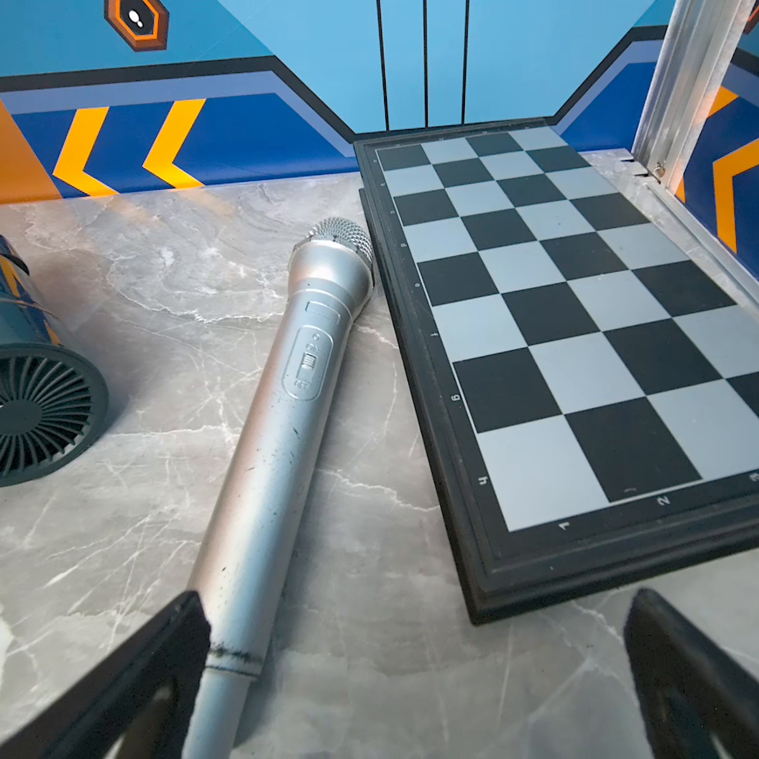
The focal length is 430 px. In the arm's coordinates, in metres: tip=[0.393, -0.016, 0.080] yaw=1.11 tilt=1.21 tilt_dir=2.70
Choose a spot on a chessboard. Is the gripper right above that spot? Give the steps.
Chessboard: pixel (597, 342)
Where the gripper would land: (424, 676)
Offset right in the image ≈ 0.079 m
Offset up in the image ≈ 0.111 m
Image right, in the arm's axes = (cos(yaw), sin(yaw)) = (cos(1.11), sin(1.11)) = (0.445, 0.896)
Image up, in the arm's axes = (-sin(yaw), cos(yaw)) = (-0.896, 0.445)
Move = offset right · image right + offset up · image up = 0.079 · (0.445, 0.896) + 0.111 · (-0.896, 0.445) = (-0.064, 0.120) m
Goal = tip + move = (0.393, -0.016) + (-0.064, 0.120) = (0.329, 0.104) m
Distance to move = √((-0.064)² + 0.120²) = 0.136 m
Lined up (within 0.02 m)? 0.136 ≥ 0.02, so no
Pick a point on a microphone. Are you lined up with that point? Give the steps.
Microphone: pixel (276, 420)
Where the gripper would land: (424, 676)
Offset right in the image ≈ -0.061 m
Offset up in the image ≈ 0.078 m
Image right, in the arm's axes = (cos(yaw), sin(yaw)) = (cos(1.11), sin(1.11)) = (0.445, 0.896)
Image up, in the arm's axes = (-sin(yaw), cos(yaw)) = (-0.896, 0.445)
Move = offset right · image right + offset up · image up = -0.061 · (0.445, 0.896) + 0.078 · (-0.896, 0.445) = (-0.097, -0.020) m
Goal = tip + move = (0.393, -0.016) + (-0.097, -0.020) = (0.296, -0.036) m
Distance to move = √((-0.097)² + (-0.020)²) = 0.099 m
Lined up (within 0.02 m)? 0.099 ≥ 0.02, so no
